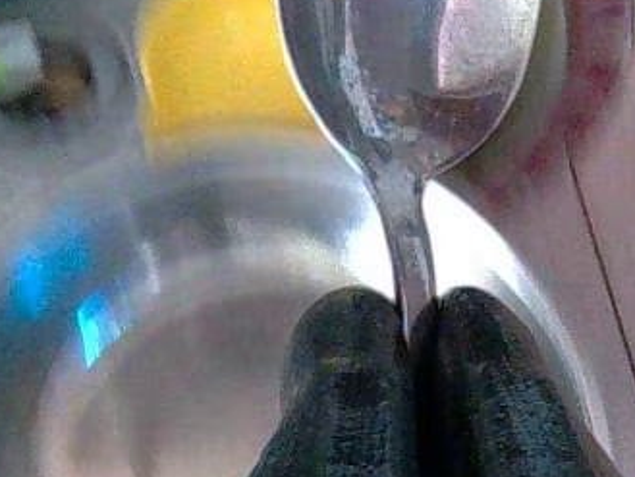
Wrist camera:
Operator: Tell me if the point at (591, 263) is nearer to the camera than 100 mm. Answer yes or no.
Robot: No.
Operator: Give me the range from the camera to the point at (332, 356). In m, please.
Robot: The distance from the camera to the point at (332, 356) is 0.080 m.
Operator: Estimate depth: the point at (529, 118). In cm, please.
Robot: The point at (529, 118) appears at a camera distance of 22.2 cm.
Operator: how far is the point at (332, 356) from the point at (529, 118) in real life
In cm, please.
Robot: From the point at (529, 118) to the point at (332, 356) it is 16.1 cm.
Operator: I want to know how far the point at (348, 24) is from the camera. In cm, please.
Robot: The distance between the lens and the point at (348, 24) is 10.9 cm.
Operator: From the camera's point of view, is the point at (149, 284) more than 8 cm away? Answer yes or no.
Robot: Yes.
